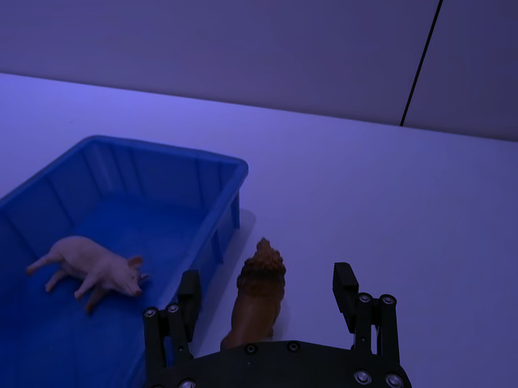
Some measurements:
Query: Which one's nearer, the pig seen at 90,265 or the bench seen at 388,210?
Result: pig
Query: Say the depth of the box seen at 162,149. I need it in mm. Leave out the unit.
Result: 315
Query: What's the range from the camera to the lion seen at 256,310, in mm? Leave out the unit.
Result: 207
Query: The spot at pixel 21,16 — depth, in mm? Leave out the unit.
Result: 564
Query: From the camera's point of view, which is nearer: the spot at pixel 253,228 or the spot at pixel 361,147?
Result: spot at pixel 253,228
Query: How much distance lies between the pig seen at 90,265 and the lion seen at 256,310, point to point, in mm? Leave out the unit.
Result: 142
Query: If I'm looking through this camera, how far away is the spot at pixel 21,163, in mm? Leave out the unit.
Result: 424
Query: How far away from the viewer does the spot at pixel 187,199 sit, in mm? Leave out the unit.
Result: 345
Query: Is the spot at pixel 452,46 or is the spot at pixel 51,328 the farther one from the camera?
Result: spot at pixel 452,46
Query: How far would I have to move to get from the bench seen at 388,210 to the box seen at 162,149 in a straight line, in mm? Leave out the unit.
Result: 252
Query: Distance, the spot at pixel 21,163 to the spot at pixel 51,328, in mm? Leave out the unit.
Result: 278
